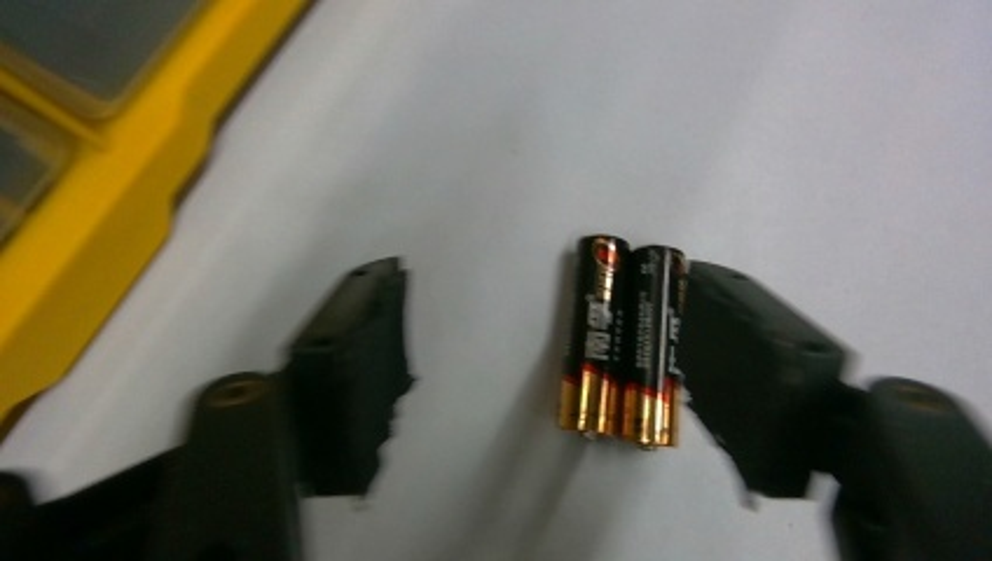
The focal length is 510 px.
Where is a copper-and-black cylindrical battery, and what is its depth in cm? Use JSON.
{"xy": [590, 379], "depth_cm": 11.8}
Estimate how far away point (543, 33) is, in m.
0.157
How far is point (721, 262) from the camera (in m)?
0.137
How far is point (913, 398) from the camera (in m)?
0.064
